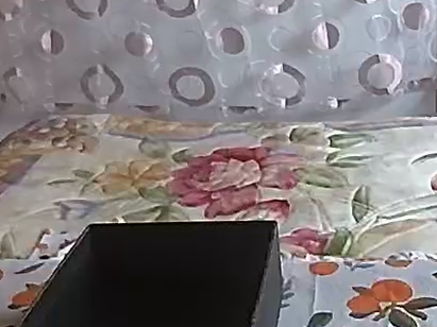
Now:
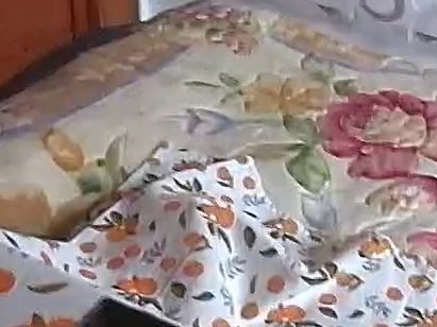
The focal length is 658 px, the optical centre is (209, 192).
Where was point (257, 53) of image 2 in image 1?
[100, 148]
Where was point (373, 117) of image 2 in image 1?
[213, 171]
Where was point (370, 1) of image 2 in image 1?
[182, 91]
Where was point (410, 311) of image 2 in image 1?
hidden
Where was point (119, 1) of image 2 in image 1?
out of view
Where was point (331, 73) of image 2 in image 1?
[167, 149]
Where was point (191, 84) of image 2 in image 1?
[52, 183]
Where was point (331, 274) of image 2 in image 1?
hidden
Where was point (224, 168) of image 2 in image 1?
hidden
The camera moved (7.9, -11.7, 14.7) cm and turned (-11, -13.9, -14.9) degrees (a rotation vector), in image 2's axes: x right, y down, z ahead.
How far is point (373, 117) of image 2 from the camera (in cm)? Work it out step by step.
Match in image 1: (213, 171)
Lens distortion: too large to triangulate
Depth ≈ 112.3 cm
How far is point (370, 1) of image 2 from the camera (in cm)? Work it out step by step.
Match in image 1: (182, 91)
Lens distortion: too large to triangulate
Depth ≈ 199.6 cm
